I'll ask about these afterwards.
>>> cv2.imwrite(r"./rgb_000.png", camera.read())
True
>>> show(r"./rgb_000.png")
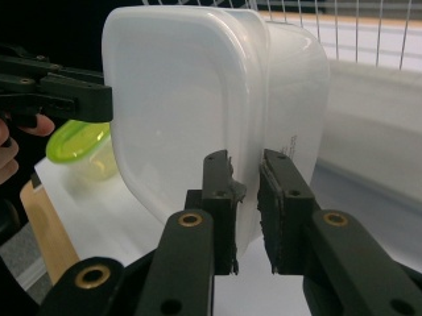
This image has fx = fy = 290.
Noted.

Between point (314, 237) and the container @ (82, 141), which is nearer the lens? point (314, 237)
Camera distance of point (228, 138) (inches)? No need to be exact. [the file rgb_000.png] 5
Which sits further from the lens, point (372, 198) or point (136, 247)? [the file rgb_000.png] point (136, 247)
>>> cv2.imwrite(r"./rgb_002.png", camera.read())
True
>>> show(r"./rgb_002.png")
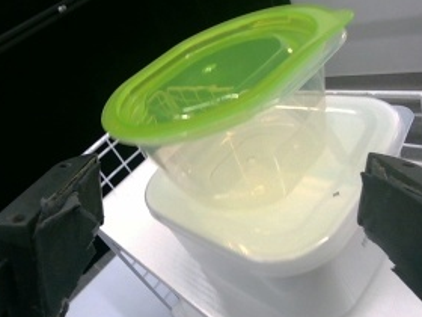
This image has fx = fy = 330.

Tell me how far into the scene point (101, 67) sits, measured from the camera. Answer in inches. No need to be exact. 45
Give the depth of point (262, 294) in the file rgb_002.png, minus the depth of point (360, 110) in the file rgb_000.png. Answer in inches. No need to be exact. -5
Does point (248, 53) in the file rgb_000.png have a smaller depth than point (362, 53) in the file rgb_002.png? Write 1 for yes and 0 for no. 1
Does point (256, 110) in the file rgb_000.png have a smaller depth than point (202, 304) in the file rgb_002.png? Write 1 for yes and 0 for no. 1
